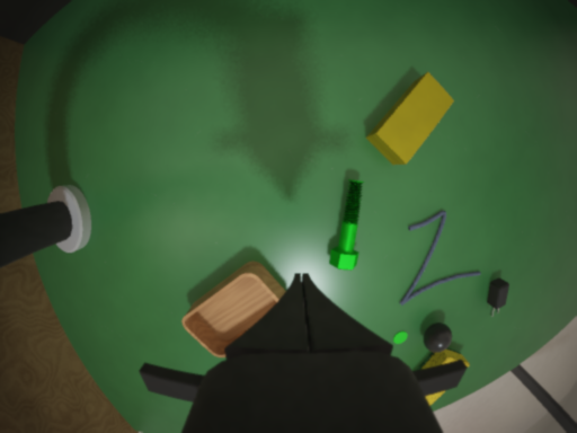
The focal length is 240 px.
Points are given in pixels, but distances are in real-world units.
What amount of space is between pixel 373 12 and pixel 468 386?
2.010ft

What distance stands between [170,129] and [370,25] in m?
0.25

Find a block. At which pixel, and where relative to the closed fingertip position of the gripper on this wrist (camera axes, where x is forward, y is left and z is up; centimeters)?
(410, 120), offset (4.0, -10.3, 13.0)

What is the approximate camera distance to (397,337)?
264 millimetres

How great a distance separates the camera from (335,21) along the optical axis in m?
0.20

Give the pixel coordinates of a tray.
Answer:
[232, 307]

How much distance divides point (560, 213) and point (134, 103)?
0.66 metres

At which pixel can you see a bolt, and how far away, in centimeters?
(348, 231), 22.1 centimeters

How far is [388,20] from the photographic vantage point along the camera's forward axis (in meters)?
0.20

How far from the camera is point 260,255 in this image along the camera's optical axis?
247mm

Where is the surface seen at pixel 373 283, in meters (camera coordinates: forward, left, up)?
(0.252, -0.094, -0.074)

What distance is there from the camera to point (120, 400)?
12.15 inches

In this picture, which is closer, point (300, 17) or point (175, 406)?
point (300, 17)

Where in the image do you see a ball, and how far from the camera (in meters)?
(437, 337), 0.231 meters

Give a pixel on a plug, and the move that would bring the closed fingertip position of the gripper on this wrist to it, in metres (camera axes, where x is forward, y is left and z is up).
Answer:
(497, 294), offset (0.082, -0.275, -0.063)

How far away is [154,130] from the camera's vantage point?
0.22 metres

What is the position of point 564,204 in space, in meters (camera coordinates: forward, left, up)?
(0.232, -0.489, 0.021)

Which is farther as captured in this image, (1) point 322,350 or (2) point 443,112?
(2) point 443,112

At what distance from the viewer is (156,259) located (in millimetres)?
250

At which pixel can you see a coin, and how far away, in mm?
(400, 337), 264 mm

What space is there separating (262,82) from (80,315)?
1.408 ft

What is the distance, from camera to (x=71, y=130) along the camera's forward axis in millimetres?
222
